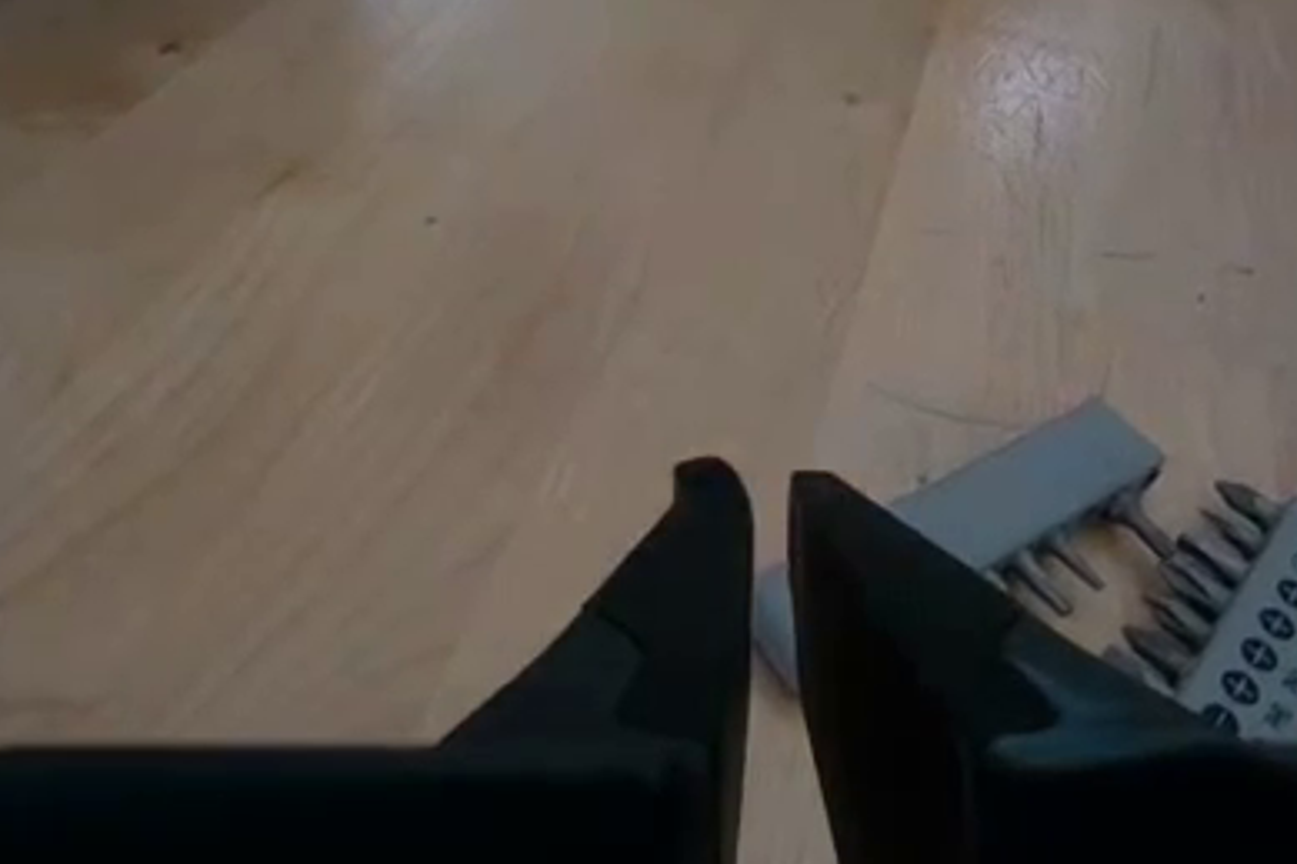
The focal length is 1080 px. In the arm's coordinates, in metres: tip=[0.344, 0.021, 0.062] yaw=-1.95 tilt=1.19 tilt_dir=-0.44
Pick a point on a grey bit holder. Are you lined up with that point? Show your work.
Grey bit holder: at (1041, 485)
Where the gripper would land, going straight down: (672, 803)
Error right in the picture ≈ 0.066 m
Error up in the picture ≈ 0.056 m
Picture right, in the arm's axes = (cos(yaw), sin(yaw)) = (cos(-1.95), sin(-1.95)) = (-0.370, -0.929)
Picture up, in the arm's axes = (-sin(yaw), cos(yaw)) = (0.929, -0.370)
Move = error right × picture right + error up × picture up = 0.066 × (-0.370, -0.929) + 0.056 × (0.929, -0.370) = (0.028, -0.082) m
Goal = tip + move = (0.344, 0.021) + (0.028, -0.082) = (0.372, -0.061) m
Length of the move = √(0.028² + (-0.082)²) = 0.087 m
Lined up (within 0.02 m)? 0.087 ≥ 0.02, so no
